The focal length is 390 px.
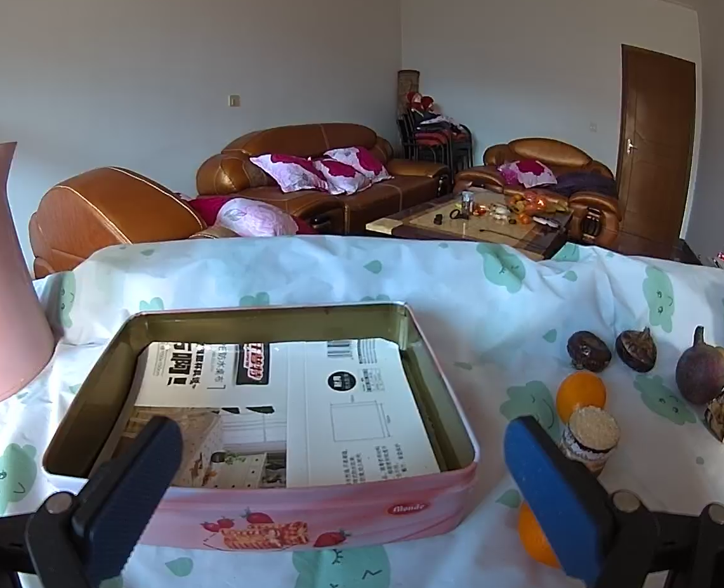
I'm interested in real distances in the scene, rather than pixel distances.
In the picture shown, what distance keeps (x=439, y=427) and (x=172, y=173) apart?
2.618m

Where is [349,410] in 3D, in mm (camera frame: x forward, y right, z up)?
(236, -7, -73)

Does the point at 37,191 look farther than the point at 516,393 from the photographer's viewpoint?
Yes

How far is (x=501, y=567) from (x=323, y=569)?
81 mm

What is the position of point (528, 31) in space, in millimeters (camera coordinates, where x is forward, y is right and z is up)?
(3287, 1880, 2913)

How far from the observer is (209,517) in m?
0.129

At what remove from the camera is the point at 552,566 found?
0.428 feet

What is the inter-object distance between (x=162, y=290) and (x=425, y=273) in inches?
8.56

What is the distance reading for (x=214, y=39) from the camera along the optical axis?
7.269 feet

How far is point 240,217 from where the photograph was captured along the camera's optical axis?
4.247ft

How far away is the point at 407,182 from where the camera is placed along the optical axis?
10.059 feet

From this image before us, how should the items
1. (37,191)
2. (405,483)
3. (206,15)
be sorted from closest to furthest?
1. (405,483)
2. (37,191)
3. (206,15)

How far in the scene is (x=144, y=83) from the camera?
1912 mm

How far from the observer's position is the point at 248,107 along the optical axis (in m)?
2.654

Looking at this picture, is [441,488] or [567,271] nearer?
[441,488]

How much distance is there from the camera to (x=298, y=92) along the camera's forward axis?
301.5 centimetres

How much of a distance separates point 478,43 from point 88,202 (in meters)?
4.318

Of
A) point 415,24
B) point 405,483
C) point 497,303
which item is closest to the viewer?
point 405,483

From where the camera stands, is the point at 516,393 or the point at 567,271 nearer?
the point at 516,393

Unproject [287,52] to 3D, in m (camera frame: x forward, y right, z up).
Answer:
(2.789, -0.603, 2.056)

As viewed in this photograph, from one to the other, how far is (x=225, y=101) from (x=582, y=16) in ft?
12.390

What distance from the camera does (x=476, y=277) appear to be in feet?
1.006

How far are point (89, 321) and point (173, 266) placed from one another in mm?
101
